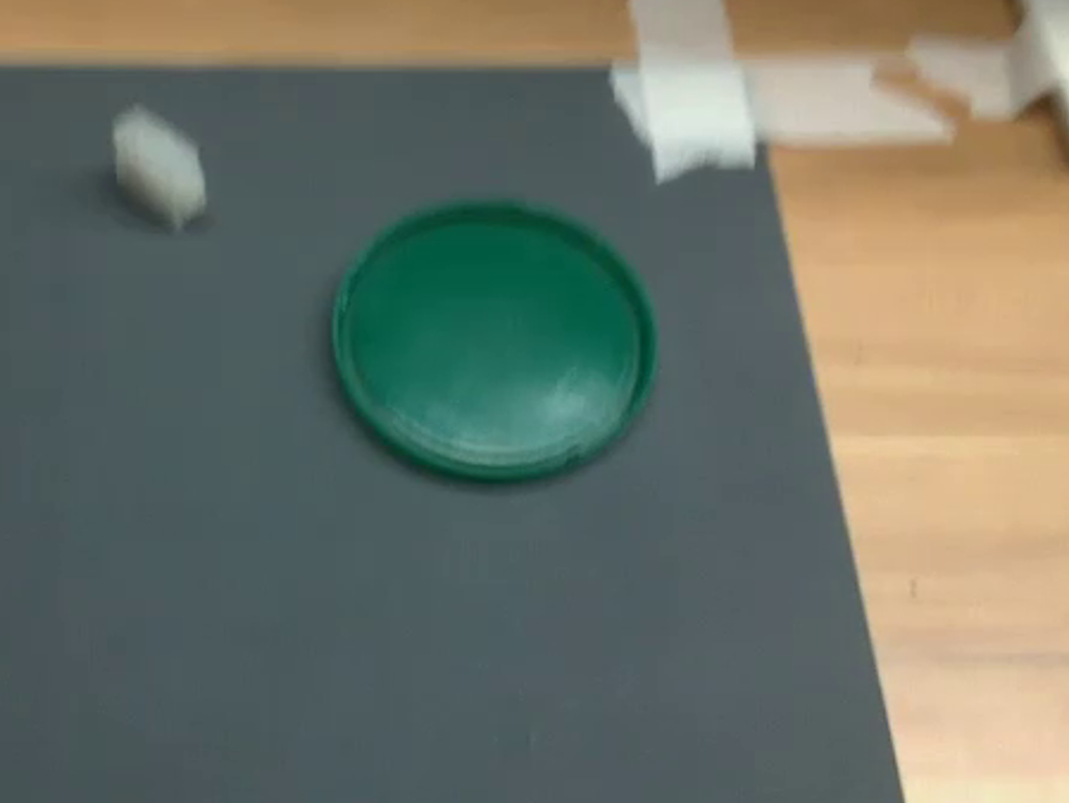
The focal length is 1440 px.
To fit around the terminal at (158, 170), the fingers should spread 3.2 cm.
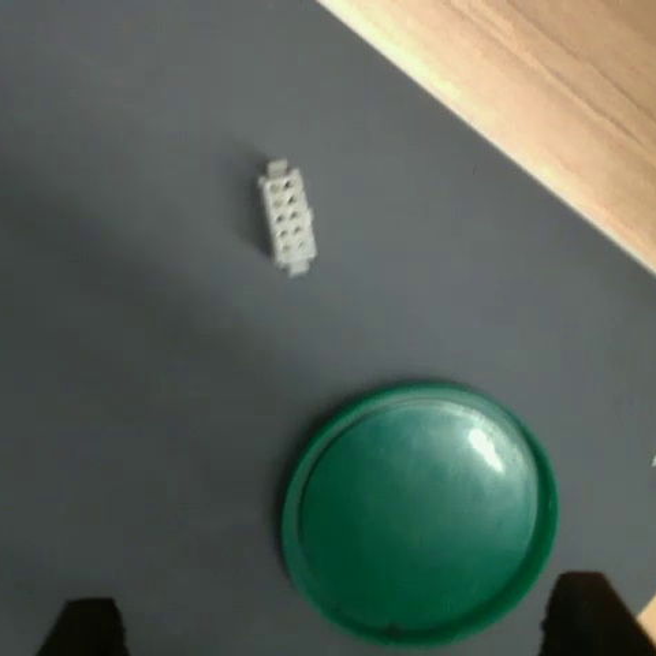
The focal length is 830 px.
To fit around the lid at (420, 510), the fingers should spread 8.8 cm.
